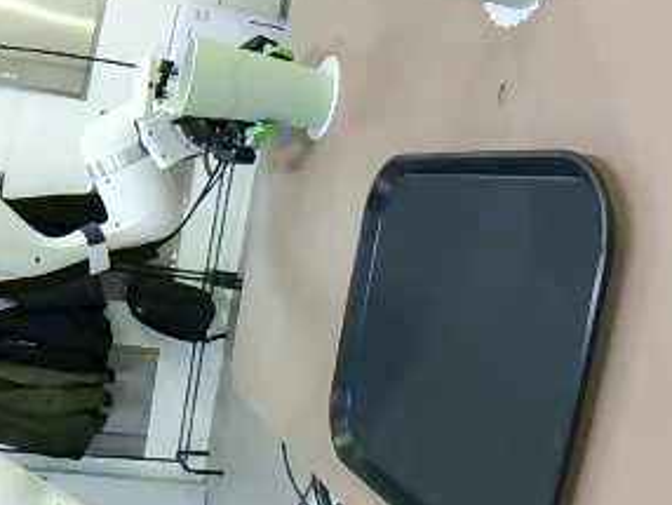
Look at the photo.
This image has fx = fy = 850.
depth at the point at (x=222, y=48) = 2.9 feet
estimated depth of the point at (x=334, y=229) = 2.8 feet
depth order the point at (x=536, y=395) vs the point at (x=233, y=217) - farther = the point at (x=233, y=217)
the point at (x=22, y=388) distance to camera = 12.7 feet
